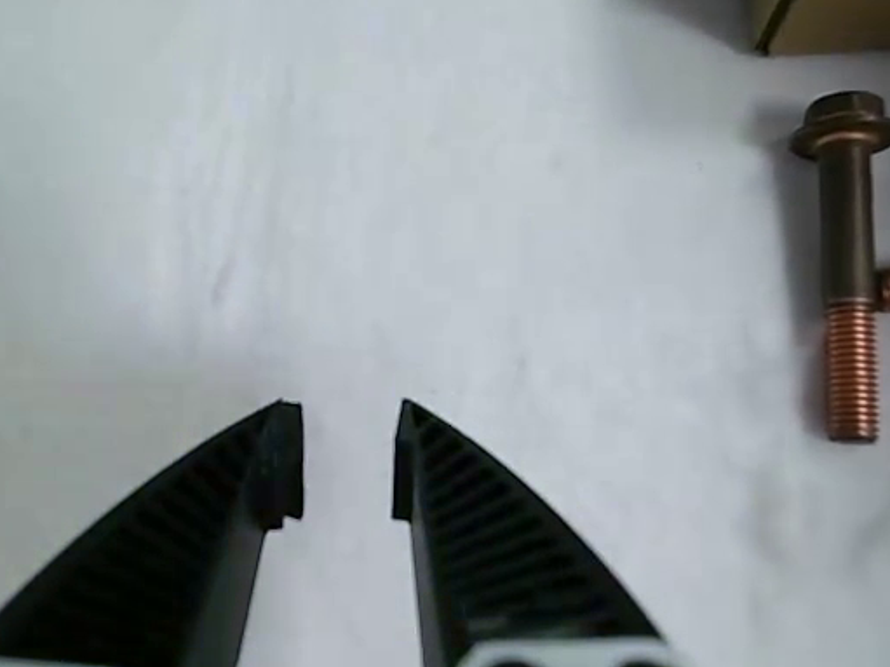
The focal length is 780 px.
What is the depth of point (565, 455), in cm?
17.6
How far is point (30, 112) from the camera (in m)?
0.230
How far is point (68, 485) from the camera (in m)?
0.190
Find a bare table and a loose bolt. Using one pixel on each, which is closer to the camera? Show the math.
Bare table: pixel (131, 155), depth ~ 22.0 cm
Loose bolt: pixel (849, 281), depth ~ 17.1 cm
Compare the depths: 17.1 < 22.0
Closer to the camera: loose bolt
